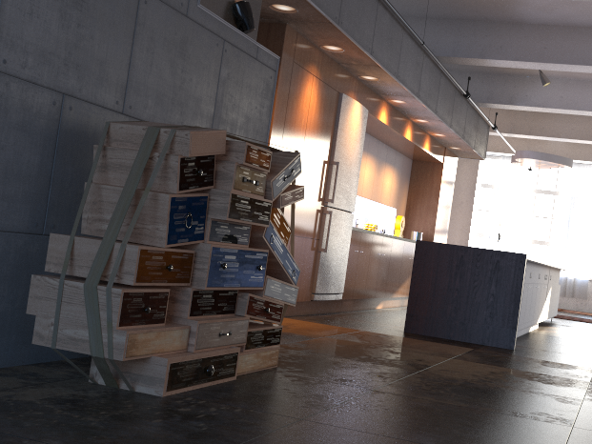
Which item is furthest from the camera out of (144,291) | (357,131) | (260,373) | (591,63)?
(591,63)

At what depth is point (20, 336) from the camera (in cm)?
418

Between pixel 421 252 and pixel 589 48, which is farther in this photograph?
pixel 589 48

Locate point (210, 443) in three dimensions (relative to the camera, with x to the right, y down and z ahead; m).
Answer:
(-0.31, 0.80, 3.10)

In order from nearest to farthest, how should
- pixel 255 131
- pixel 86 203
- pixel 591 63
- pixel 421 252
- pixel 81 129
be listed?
1. pixel 86 203
2. pixel 81 129
3. pixel 255 131
4. pixel 421 252
5. pixel 591 63

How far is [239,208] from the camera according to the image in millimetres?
4388

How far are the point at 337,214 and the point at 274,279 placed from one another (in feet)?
14.5

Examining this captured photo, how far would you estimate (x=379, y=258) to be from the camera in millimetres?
11347

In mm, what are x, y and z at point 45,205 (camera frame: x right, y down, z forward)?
(-1206, -80, 4226)

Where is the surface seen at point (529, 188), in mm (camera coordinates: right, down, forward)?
(6097, -888, 21623)

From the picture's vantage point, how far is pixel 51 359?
14.5ft

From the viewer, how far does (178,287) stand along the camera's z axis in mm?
4242

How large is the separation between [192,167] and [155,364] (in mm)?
942

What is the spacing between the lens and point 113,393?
3.78 metres

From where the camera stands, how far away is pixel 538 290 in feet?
35.6

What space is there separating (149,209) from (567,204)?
18.8 metres

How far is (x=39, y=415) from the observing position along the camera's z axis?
3.23m

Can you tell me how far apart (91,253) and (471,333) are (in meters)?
5.32

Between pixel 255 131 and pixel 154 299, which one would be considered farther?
pixel 255 131

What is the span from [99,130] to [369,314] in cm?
637

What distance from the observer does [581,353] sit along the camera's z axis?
29.0 ft

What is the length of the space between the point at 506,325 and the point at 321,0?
11.9 ft

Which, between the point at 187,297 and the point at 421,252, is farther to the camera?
the point at 421,252
